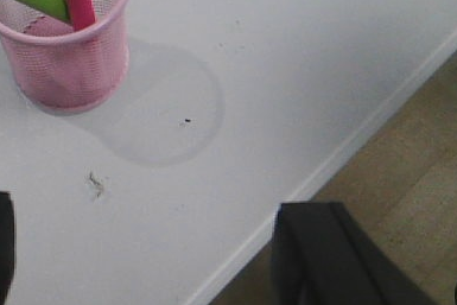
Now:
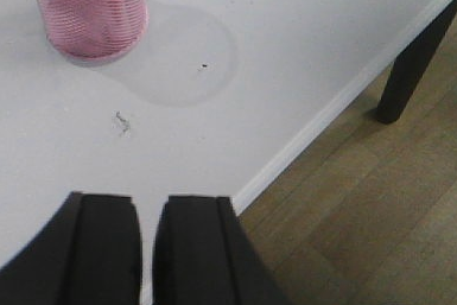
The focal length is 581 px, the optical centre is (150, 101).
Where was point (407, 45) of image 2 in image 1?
[404, 104]
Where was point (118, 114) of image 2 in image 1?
[91, 175]
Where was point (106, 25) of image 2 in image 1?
[81, 75]
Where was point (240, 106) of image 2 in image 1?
[223, 170]
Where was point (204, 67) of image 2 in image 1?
[187, 122]
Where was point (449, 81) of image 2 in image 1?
hidden
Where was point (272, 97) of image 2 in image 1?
[258, 161]
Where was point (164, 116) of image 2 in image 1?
[141, 179]
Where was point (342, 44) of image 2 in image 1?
[335, 101]
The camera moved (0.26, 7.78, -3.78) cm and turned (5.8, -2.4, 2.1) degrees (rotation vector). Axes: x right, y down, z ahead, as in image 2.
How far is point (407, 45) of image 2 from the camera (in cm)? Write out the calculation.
Match in image 1: (404, 104)
Lens distortion: small
With the camera's turn undone = (404, 104) rotated by (-5.8, 2.4, -2.1) degrees = (436, 154)
Shift in y = 154 - 45 = 109 px
Pixels from centre = 154 - 101 = 53 px
Depth = (focal length * move down - pixels from centre * move ahead) / shift = (581 * 7.78 - 53 * (-3.78)) / 109 = (4520.18 - (-200.34)) / 109 = 4720.52 / 109 = 43.3 cm
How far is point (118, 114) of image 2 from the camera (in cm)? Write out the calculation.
Match in image 1: (91, 175)
Lens distortion: small
With the camera's turn undone = (91, 175) rotated by (-5.8, 2.4, -2.1) degrees = (119, 237)
Shift in y = 237 - 114 = 123 px
Pixels from centre = 237 - 101 = 136 px
Depth = (focal length * move down - pixels from centre * move ahead) / shift = (581 * 7.78 - 136 * (-3.78)) / 123 = (4520.18 - (-514.08)) / 123 = 5034.26 / 123 = 40.9 cm
